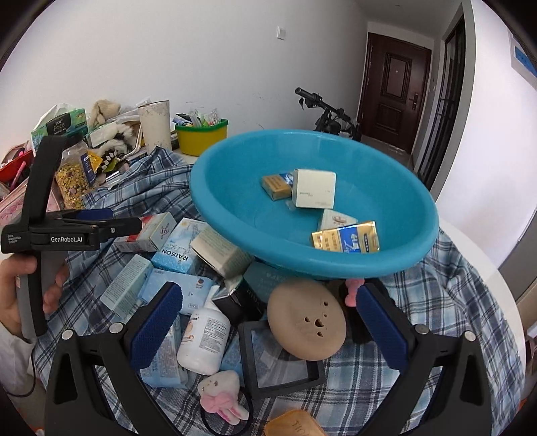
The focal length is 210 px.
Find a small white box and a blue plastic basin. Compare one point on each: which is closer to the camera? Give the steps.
Small white box: at (314, 186), depth ≈ 30.0 cm
Blue plastic basin: at (375, 188), depth ≈ 33.6 cm
Depths: 30.0 < 33.6
Answer: small white box
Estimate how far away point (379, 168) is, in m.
0.329
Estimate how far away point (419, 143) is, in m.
2.539
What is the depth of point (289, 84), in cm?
124.0
